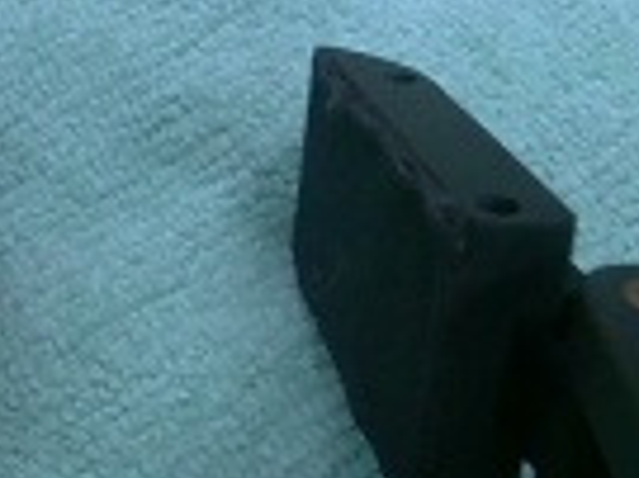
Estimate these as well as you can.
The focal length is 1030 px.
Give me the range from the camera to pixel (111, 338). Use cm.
around 9.4 cm
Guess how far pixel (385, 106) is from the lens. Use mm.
around 91 mm
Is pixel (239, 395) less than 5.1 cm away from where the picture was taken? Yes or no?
no
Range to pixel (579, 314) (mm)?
around 78 mm
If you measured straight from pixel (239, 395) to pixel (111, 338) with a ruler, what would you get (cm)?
around 1.3 cm
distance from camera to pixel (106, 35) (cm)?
around 10.5 cm
